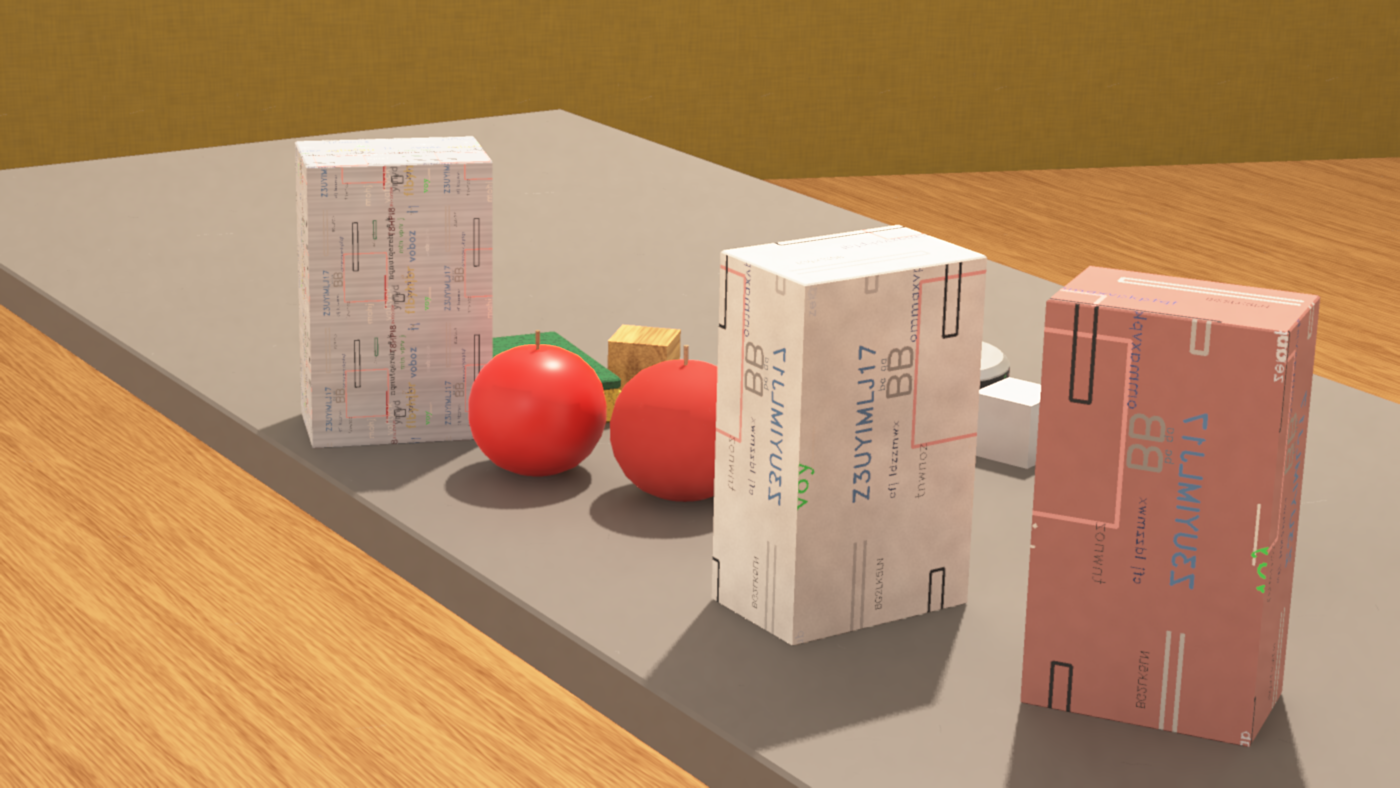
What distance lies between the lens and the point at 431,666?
2.85 metres

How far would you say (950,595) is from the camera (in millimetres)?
1243

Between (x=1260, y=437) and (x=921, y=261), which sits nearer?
(x=1260, y=437)

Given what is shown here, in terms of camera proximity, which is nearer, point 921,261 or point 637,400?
point 921,261

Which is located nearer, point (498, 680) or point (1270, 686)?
point (1270, 686)

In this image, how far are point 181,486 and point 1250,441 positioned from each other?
8.054 ft

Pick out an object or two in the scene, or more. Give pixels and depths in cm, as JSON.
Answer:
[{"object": "box", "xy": [393, 287], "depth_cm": 142.4}]

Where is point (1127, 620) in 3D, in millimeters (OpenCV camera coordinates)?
(178, 94, 1114)

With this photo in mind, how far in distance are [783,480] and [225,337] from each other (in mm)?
564

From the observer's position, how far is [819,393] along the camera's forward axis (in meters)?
1.17

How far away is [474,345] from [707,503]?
0.17 m

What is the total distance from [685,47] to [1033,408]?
3581mm

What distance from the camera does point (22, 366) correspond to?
12.560 feet

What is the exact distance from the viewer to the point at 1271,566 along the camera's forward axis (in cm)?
109.3

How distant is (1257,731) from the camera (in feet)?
3.67

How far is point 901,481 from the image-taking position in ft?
3.96

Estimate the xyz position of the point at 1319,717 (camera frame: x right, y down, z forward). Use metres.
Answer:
(0.263, 0.138, 1.138)

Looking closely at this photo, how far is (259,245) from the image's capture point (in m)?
1.85
